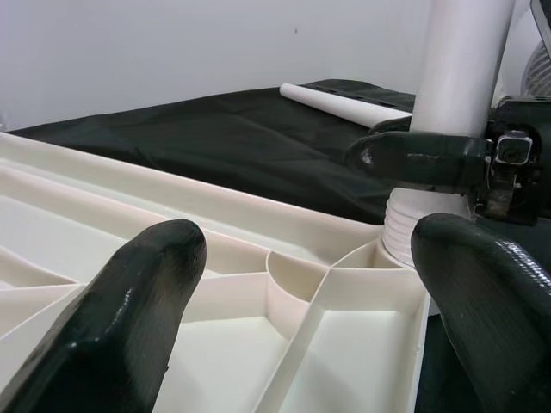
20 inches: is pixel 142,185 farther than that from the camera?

no

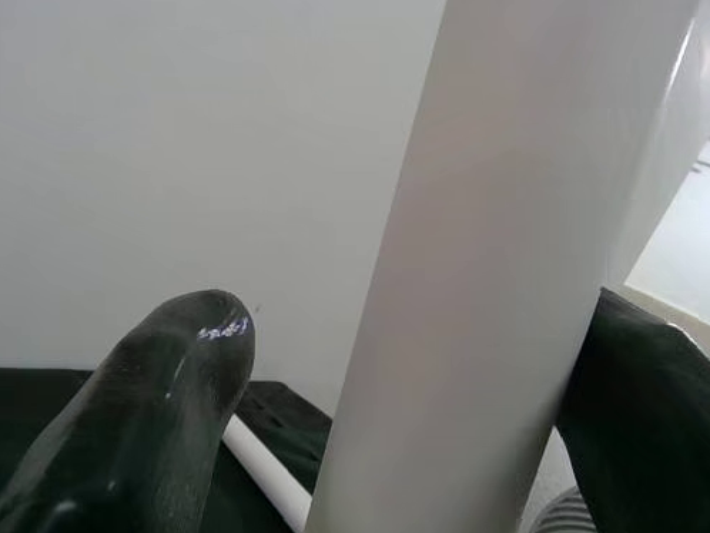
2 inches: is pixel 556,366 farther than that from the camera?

yes

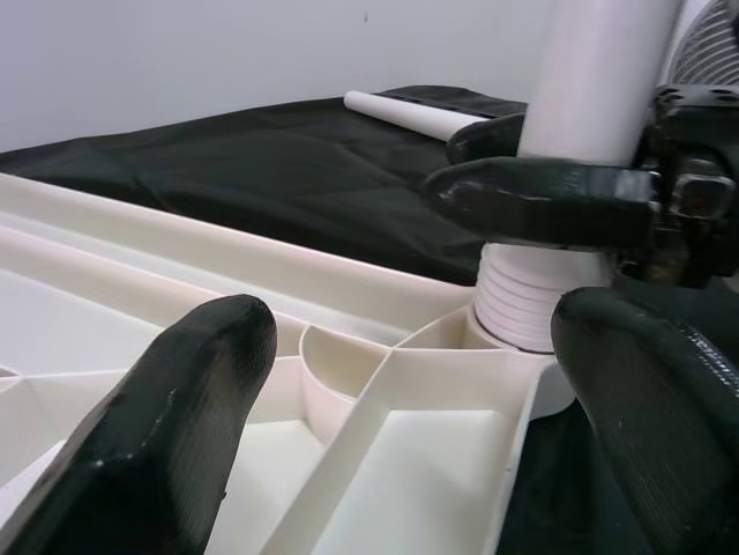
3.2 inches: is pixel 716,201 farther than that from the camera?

yes

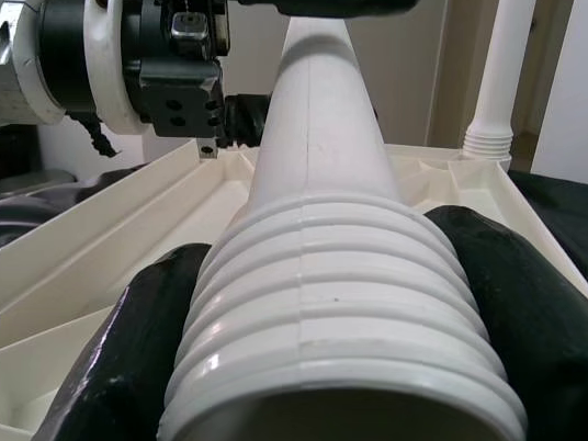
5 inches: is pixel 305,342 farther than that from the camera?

no

